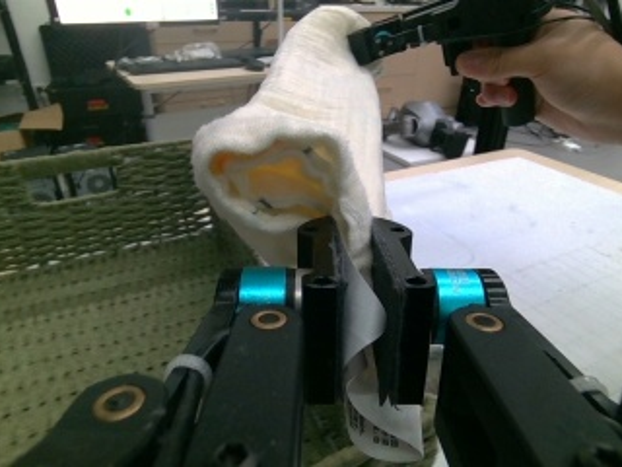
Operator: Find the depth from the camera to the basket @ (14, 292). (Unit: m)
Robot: 0.397 m
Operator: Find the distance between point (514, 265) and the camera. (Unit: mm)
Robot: 459 mm
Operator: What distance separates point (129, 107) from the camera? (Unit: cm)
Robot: 256.4 cm
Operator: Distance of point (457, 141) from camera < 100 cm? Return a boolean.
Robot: false
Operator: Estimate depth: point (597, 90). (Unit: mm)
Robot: 260 mm
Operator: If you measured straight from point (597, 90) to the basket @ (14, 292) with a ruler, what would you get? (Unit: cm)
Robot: 50.2 cm
